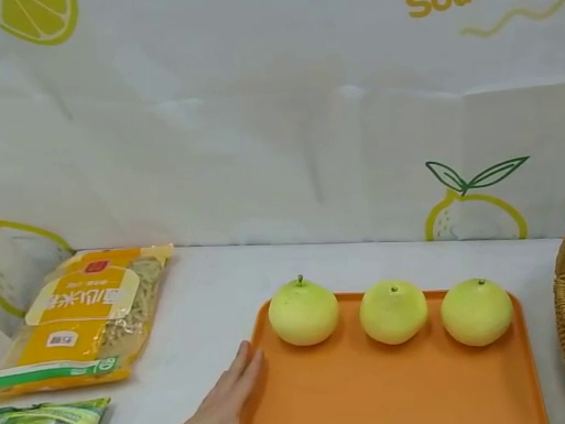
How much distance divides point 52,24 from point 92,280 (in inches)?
12.30

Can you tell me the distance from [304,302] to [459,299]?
0.525 ft

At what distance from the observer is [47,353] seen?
0.607 metres

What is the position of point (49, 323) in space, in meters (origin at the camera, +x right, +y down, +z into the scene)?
(-0.251, 0.140, 0.637)

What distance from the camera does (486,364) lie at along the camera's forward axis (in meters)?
0.494

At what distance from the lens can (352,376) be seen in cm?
52.0

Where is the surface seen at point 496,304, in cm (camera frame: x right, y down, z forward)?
(21.2, 10.3, 48.0)

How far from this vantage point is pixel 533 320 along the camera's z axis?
52.2cm

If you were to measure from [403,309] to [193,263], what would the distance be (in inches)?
12.18

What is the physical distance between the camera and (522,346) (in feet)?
1.636

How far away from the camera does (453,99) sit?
494 millimetres

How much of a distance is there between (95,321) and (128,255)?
0.367 feet

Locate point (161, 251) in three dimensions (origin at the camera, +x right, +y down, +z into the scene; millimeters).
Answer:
(-150, 58, 711)

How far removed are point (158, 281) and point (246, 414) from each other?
23.1cm

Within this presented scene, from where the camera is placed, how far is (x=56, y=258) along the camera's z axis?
794 millimetres

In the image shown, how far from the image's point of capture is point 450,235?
2.126ft

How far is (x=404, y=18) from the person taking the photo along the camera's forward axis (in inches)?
17.70
